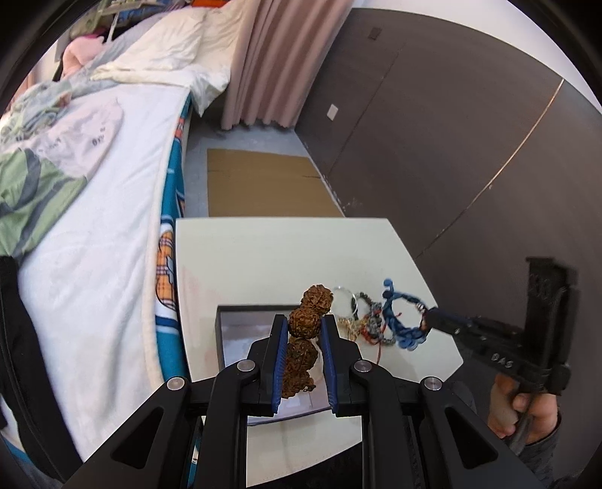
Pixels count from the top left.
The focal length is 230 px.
What's the camera depth reading for the spot at (473, 249)? Tell me briefly.
Close to 0.615 meters.

Could you work out the distance between the spot at (336, 157) and the spot at (185, 333)? Tell me briefly.
Looks like 1.270 meters.

Compute the norm of the vector from the spot at (296, 285) to the spot at (473, 249). Answer in a sentence.
I'd say 0.648 meters.

What's the distance to the spot at (336, 157) from the camera position? Tell me briefly.
About 1.246 meters.

How far does the spot at (296, 285) lie from the point of view of this shot? Answer in a sentence.
It's about 0.327 meters away.

How much distance lies between the spot at (394, 126) and the spot at (179, 283), point to point? Tell me briefly.
Best guess: 1.029 meters.

